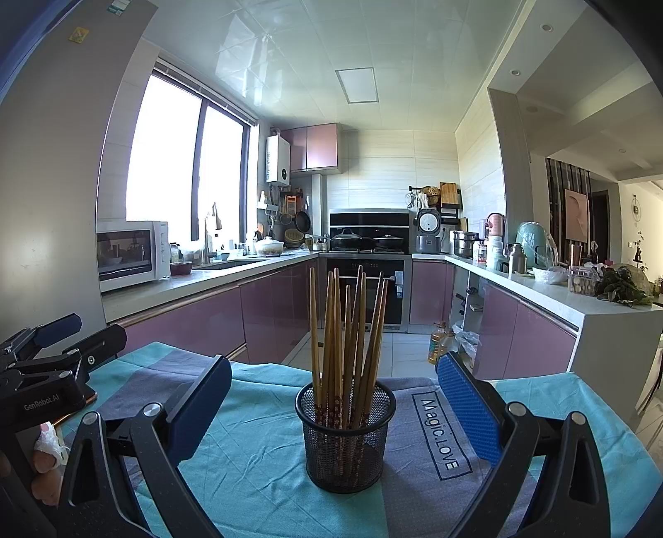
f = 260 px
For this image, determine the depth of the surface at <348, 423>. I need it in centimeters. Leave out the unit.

21.2

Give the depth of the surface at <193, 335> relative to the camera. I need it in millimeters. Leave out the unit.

837

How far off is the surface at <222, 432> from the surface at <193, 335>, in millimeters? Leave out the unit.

692

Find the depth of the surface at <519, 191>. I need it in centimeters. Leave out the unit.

135.0

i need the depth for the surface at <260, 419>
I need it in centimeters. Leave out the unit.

29.6

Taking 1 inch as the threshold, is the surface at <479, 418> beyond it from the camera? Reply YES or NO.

YES

